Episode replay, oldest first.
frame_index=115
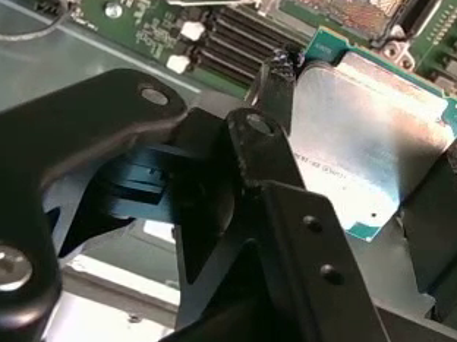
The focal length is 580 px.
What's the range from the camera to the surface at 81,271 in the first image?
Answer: roughly 20.3 centimeters
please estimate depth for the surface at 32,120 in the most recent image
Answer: roughly 9.3 centimeters
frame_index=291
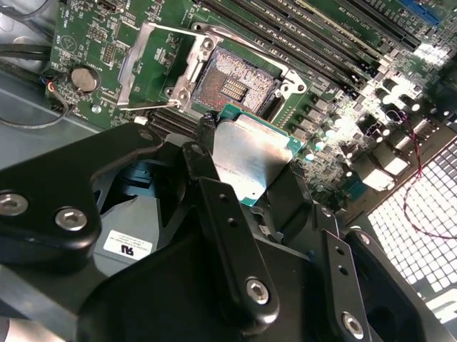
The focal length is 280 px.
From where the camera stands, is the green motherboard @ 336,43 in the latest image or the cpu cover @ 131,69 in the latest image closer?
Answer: the cpu cover
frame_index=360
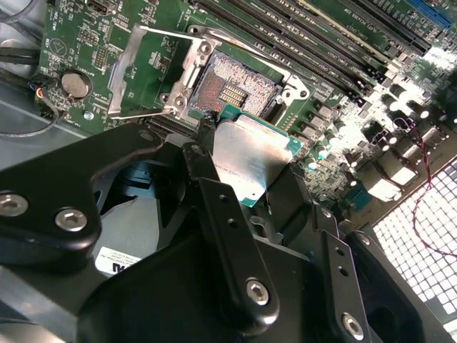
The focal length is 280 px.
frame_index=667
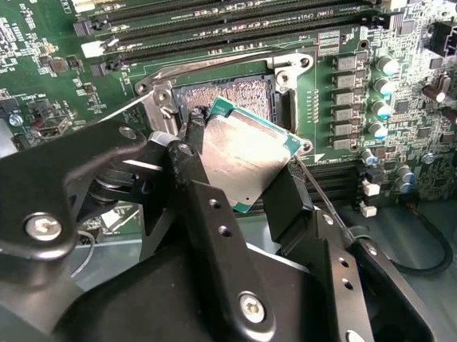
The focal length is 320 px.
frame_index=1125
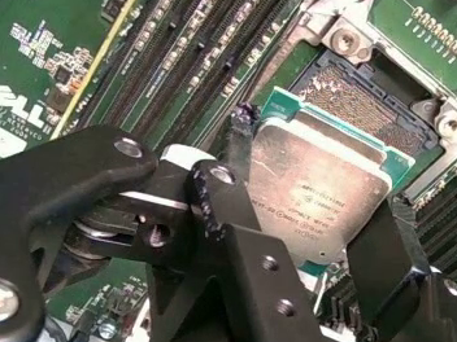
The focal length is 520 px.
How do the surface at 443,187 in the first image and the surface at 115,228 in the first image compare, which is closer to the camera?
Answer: the surface at 115,228 in the first image
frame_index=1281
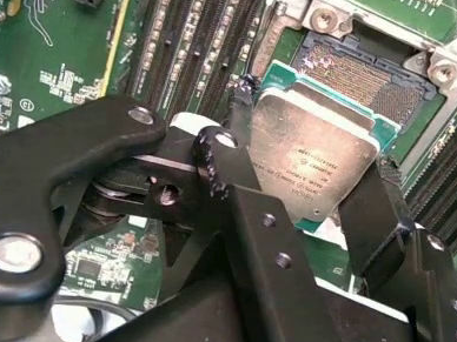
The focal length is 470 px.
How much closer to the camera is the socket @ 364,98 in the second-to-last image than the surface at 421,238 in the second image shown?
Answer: 4.3 centimeters
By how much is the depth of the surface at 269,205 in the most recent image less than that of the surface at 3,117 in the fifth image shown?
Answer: 9.6 centimeters
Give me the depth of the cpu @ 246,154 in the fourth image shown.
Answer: roughly 14.4 centimeters
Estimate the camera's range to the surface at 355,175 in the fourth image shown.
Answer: roughly 21.8 centimeters
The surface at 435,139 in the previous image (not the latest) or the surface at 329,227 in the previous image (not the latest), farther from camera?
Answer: the surface at 435,139 in the previous image (not the latest)
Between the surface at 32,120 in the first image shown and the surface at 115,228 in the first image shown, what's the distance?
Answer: roughly 3.0 centimeters
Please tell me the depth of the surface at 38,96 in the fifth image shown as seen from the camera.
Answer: roughly 18.2 centimeters
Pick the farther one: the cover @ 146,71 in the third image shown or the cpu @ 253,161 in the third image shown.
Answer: the cover
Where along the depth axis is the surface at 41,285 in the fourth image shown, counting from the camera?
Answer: roughly 5.9 centimeters
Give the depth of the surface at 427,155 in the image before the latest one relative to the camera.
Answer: roughly 18.0 centimeters
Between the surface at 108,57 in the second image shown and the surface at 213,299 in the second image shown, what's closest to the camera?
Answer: the surface at 213,299 in the second image shown
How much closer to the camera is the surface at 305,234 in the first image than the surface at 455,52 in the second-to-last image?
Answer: 7.4 centimeters
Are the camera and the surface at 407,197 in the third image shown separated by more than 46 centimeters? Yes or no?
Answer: no
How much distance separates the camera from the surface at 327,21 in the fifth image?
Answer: roughly 15.7 centimeters
